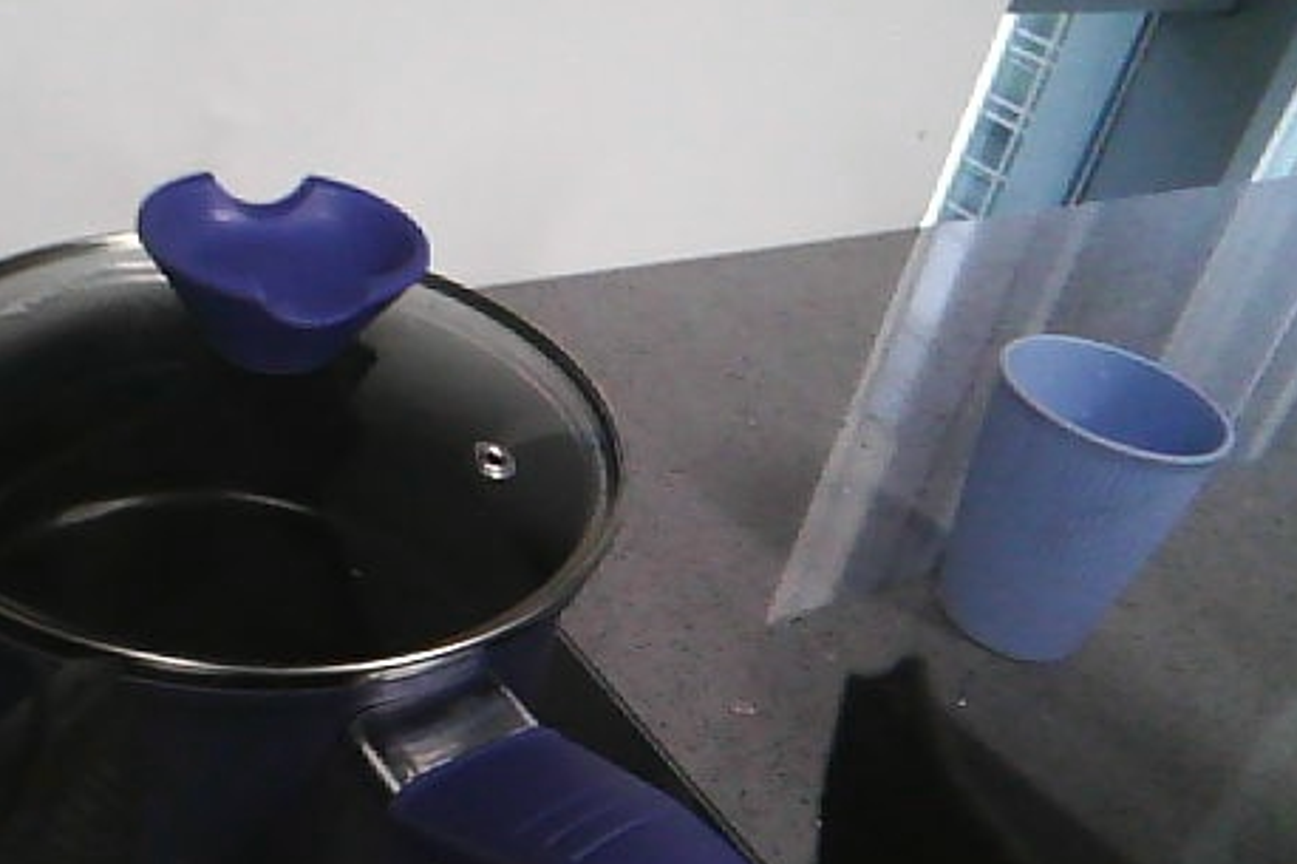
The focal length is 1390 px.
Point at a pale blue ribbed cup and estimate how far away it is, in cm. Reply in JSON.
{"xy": [1094, 454], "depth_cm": 46.4}
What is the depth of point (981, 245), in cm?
85.6
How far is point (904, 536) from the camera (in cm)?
58.2
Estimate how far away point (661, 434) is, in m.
0.613
